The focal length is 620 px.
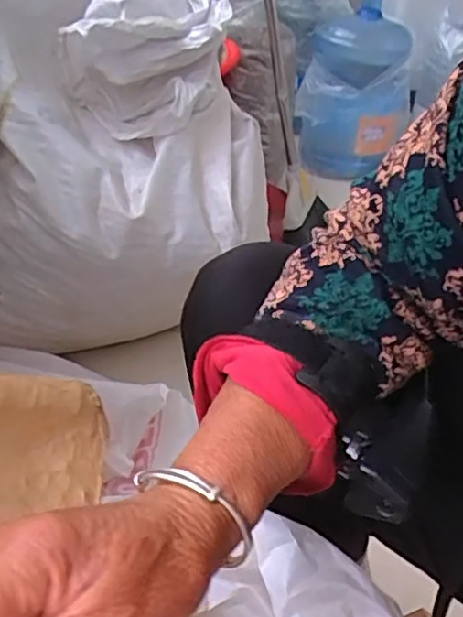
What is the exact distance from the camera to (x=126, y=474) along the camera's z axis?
0.806m

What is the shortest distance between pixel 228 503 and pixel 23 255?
0.646 meters

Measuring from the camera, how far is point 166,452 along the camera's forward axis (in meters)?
0.842

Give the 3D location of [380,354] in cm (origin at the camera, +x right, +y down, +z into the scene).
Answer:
(7.8, 2.4, 32.2)

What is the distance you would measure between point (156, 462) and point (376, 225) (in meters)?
0.606

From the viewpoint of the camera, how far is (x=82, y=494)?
1.488 feet

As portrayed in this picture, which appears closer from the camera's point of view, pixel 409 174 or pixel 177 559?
pixel 177 559

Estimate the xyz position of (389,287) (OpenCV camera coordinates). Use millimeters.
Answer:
(83, -11, 327)

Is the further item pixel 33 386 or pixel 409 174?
pixel 33 386

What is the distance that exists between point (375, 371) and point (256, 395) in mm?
69

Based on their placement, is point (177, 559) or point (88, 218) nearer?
point (177, 559)

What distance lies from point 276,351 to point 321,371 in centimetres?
2.4

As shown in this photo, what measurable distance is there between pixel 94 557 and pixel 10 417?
0.889 feet

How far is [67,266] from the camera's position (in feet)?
2.686

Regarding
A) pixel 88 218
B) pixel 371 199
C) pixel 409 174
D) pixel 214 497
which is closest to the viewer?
pixel 214 497

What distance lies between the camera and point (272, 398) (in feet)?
0.970

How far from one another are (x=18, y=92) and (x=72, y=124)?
0.088 m

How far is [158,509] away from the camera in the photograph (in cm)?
24.4

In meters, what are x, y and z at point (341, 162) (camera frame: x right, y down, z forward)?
(0.325, -0.429, 1.832)

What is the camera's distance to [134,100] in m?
0.944

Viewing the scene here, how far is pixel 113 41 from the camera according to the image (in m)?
0.855

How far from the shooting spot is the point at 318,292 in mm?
328

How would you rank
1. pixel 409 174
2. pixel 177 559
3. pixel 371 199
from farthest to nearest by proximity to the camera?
1. pixel 371 199
2. pixel 409 174
3. pixel 177 559
